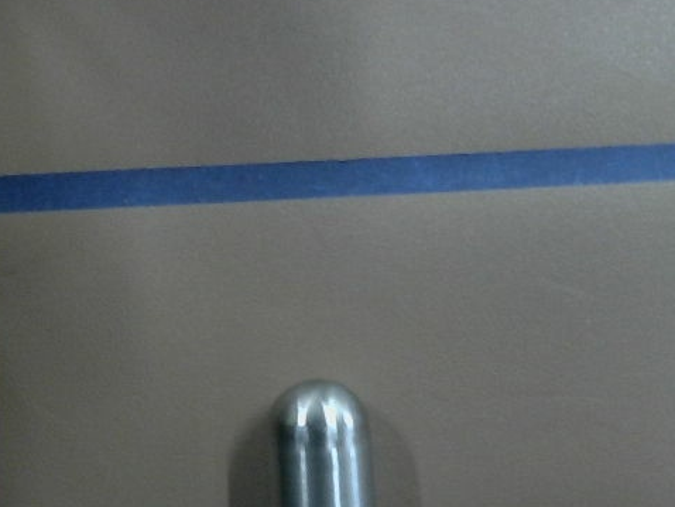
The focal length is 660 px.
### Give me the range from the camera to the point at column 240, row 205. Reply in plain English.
Approximately 17.1 cm.

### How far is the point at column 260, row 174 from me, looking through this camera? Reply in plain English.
It's 17.1 cm away.

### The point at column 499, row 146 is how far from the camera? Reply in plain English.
The depth is 17.0 cm.

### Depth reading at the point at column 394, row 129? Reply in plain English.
Looks like 17.1 cm.

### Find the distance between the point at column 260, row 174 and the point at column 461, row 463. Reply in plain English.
Straight line: 9.0 cm.

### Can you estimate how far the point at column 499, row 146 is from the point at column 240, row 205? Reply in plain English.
The distance is about 6.9 cm.

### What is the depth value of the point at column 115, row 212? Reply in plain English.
Its depth is about 17.1 cm.

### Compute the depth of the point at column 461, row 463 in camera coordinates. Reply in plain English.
I'd say 16.6 cm.

